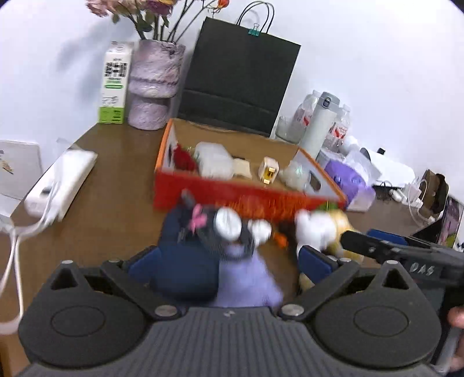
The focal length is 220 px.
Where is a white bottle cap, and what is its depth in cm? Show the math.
Location: (228, 221)
Edges: (214, 217), (241, 230)
Size in pixels = sqrt((241 - 214)^2 + (230 - 217)^2) = 30 px
Physical size ≈ 4.1 cm
Depth = focal length * physical size / size in pixels = 220 * 4.1 / 30 = 30.1 cm
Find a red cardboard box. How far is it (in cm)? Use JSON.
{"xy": [255, 199], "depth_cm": 30.9}
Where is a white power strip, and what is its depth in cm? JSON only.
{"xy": [73, 166], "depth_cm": 28.0}
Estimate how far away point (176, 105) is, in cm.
56.0
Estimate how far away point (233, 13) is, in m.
0.444
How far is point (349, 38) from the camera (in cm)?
49.2
